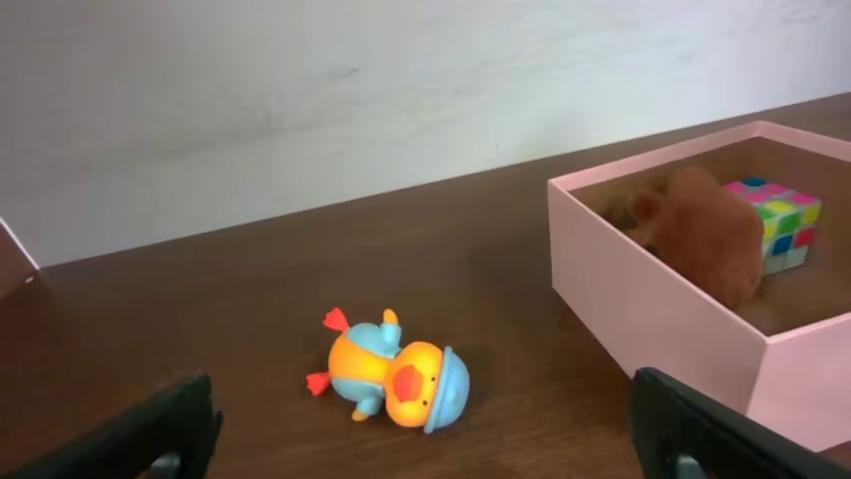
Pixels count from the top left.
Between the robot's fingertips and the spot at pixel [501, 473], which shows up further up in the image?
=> The robot's fingertips.
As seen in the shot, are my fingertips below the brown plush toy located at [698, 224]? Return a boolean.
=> True.
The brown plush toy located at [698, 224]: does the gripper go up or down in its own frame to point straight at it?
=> Down.
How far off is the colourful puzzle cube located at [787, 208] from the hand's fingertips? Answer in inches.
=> 13.4 inches.
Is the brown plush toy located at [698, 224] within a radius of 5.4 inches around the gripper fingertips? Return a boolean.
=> False
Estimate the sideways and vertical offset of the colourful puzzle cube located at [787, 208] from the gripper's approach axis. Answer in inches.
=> Right by 10.2 inches; down by 1.7 inches.
